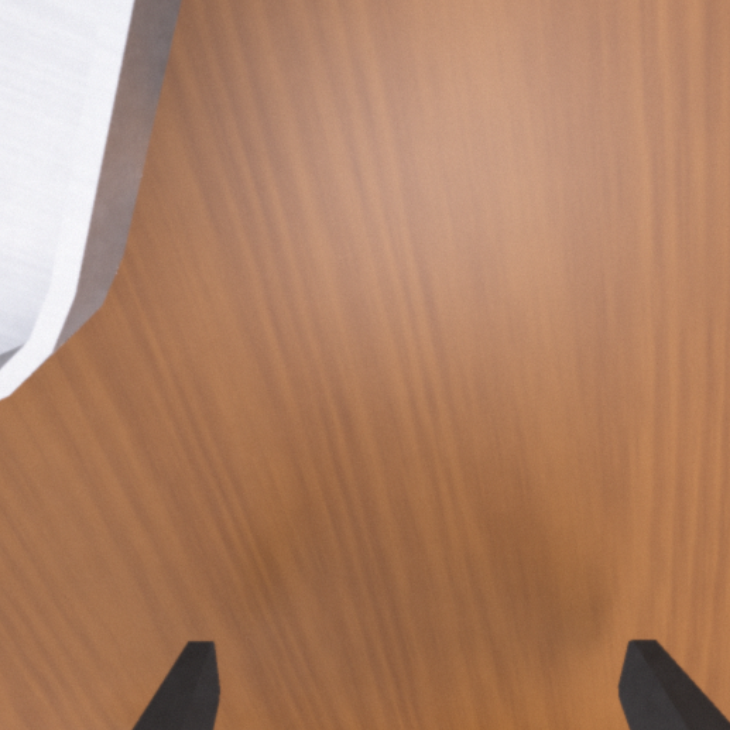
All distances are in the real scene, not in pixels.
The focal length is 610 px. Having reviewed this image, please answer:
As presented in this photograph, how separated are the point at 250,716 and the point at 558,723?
6.2cm

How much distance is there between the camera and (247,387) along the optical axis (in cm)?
9.0

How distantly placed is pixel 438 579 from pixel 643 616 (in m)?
0.040

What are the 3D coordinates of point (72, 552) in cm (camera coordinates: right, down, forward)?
(-4.8, 3.1, 10.2)

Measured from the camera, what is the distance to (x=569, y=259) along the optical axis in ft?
0.270

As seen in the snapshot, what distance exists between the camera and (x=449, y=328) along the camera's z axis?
0.283ft

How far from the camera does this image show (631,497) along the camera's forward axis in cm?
10.0

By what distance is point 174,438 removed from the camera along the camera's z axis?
0.093m

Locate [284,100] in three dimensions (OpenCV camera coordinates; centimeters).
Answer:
(-1.0, -3.2, 7.3)

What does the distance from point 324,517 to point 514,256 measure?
0.169 ft

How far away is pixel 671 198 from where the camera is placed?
7.9cm

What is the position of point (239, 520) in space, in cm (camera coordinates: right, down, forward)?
(-2.0, 2.5, 10.0)

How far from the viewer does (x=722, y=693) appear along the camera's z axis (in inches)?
4.81

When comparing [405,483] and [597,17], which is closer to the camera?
[597,17]

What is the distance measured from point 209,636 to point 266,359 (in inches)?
2.24

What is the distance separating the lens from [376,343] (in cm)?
8.7

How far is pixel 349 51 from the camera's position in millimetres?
71

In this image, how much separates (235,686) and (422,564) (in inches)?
1.80

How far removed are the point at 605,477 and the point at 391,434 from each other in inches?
1.41
